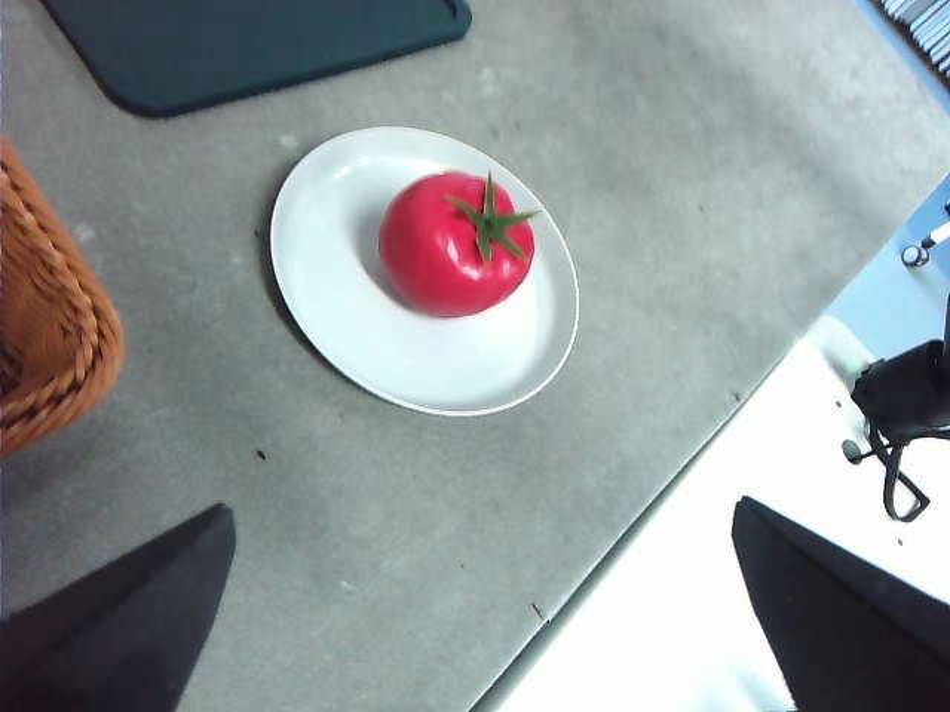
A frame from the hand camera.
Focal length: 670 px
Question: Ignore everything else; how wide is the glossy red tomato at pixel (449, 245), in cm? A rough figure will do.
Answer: 8 cm

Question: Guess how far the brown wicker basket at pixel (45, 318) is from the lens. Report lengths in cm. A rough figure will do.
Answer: 26 cm

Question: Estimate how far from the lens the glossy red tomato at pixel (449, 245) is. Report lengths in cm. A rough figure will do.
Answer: 34 cm

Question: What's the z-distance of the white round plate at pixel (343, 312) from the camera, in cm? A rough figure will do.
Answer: 37 cm

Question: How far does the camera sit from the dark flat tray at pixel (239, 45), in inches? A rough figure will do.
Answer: 16 in

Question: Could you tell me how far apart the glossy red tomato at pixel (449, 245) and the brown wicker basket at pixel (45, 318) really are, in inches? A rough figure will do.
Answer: 7 in

